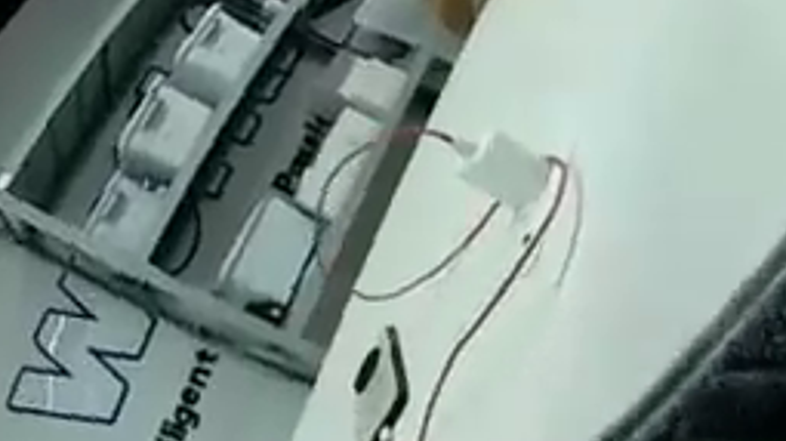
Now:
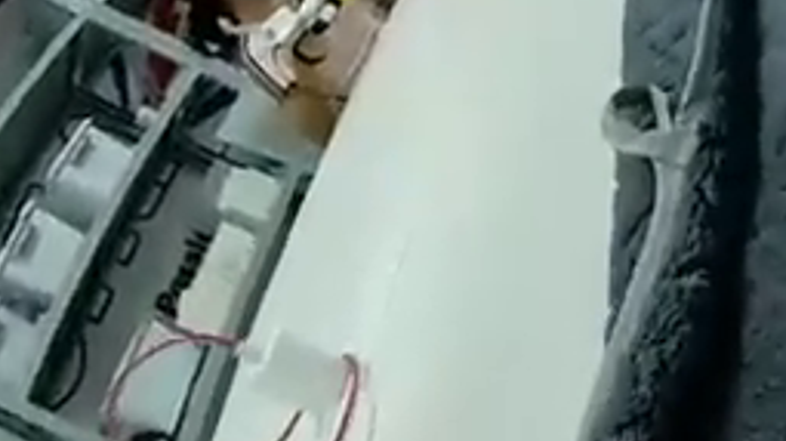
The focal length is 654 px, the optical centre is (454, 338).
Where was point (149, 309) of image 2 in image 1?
[267, 188]
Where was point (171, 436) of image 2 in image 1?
[284, 306]
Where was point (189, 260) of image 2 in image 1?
[309, 142]
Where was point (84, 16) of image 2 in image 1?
out of view
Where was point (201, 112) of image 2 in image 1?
[324, 5]
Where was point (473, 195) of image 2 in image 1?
[661, 37]
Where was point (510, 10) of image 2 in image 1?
out of view
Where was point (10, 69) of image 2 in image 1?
out of view
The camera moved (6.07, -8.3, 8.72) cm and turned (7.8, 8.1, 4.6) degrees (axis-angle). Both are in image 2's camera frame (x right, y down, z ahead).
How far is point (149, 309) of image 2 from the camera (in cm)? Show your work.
In image 1: (267, 188)
Lens distortion: too large to triangulate
Estimated depth ≈ 252.1 cm
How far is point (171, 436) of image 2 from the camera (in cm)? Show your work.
In image 1: (284, 306)
Lens distortion: too large to triangulate
Estimated depth ≈ 208.8 cm
